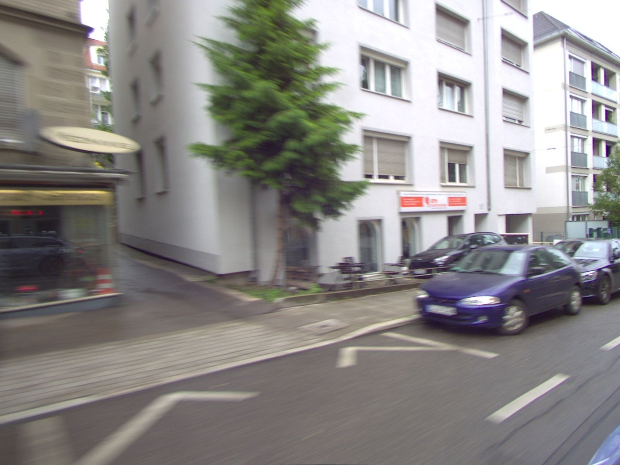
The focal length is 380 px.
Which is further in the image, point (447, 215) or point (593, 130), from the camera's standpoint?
point (593, 130)

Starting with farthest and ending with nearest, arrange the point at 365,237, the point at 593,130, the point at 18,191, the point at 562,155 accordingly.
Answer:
the point at 593,130 > the point at 562,155 > the point at 365,237 > the point at 18,191

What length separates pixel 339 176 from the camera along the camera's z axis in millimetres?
11404

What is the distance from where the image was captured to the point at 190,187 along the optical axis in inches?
469

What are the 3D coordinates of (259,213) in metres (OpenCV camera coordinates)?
(-1.44, -0.53, 11.21)

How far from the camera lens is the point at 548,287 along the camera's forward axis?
6.48 m

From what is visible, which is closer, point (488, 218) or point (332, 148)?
point (332, 148)

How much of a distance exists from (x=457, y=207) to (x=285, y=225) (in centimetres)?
882

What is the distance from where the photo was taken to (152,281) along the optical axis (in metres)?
10.6

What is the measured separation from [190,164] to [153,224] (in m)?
4.61

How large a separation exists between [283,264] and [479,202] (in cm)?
1120

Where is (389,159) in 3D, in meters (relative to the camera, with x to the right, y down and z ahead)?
(3.11, -2.73, 14.86)

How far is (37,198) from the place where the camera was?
7.16m

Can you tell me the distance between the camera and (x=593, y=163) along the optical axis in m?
28.4

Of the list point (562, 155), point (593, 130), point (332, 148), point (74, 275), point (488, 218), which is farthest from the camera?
point (593, 130)

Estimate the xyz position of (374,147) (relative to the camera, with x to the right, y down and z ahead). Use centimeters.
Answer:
(242, -306, 1434)

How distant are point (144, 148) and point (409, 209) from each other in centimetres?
1077

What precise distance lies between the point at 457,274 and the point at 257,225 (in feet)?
20.3

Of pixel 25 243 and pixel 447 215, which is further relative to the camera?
pixel 447 215

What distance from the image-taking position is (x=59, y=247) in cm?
807

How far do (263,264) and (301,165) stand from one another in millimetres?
3308

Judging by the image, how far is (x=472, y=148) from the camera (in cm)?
1798

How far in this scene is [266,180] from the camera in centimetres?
911
